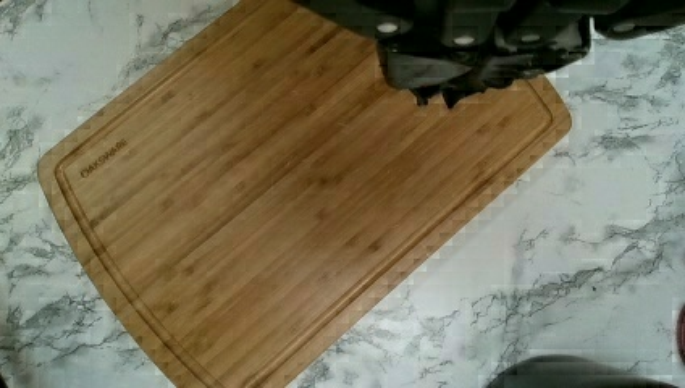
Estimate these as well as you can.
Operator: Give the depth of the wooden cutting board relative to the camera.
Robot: Approx. 435 mm
